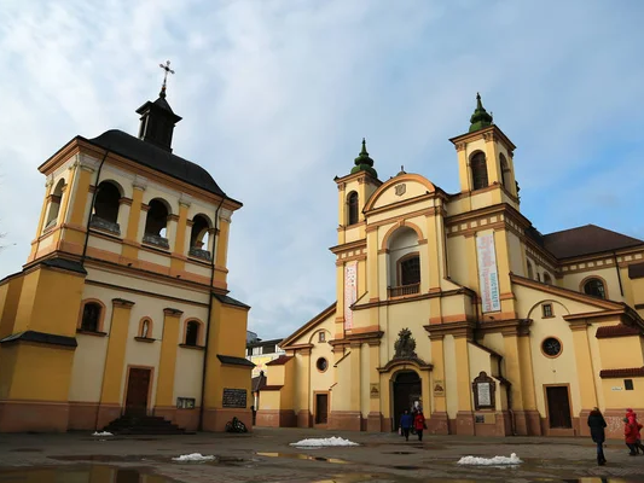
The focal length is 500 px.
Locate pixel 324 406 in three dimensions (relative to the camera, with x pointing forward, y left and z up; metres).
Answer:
(32.82, -0.17, -10.78)

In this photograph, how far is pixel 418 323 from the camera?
1129 inches

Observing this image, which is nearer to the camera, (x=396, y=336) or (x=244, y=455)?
(x=244, y=455)

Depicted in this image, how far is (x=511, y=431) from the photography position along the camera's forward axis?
24481 millimetres

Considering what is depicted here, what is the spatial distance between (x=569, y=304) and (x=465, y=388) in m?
6.80

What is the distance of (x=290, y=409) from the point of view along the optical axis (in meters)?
33.9

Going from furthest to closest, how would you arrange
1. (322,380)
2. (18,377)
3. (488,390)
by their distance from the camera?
(322,380), (488,390), (18,377)

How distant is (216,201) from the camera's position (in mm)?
26336

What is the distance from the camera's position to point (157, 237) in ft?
78.0

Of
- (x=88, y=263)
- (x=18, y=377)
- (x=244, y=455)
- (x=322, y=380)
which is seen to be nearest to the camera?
(x=244, y=455)

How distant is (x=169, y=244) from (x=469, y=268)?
1652 cm

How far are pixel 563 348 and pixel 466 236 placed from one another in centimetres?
813

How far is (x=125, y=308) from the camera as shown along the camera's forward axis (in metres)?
21.3

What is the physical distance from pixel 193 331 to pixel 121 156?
28.5ft

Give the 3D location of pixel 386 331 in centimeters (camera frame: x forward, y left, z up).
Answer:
(2976, -382, -535)

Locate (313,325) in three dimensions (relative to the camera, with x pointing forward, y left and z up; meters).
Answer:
(35.00, 0.57, -5.85)

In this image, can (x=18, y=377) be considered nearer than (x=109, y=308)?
Yes

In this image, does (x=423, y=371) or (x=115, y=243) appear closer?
(x=115, y=243)

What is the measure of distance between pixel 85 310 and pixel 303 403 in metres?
17.5

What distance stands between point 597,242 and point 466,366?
1748 centimetres

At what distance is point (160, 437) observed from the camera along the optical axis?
1823 centimetres

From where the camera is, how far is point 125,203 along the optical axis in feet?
74.6

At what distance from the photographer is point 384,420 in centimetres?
2794
